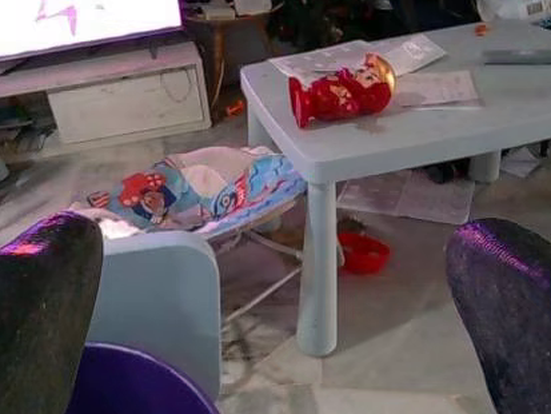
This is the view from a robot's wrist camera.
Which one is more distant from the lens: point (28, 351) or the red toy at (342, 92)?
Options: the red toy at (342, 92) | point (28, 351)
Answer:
the red toy at (342, 92)
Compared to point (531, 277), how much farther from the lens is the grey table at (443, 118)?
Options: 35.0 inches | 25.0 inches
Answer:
35.0 inches
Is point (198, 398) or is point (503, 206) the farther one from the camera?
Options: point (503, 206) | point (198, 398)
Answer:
point (503, 206)
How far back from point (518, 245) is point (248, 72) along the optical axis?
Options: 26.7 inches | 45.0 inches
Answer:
45.0 inches
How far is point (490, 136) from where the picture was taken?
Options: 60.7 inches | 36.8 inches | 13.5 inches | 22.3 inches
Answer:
36.8 inches
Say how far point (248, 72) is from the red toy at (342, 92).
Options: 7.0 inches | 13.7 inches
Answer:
13.7 inches
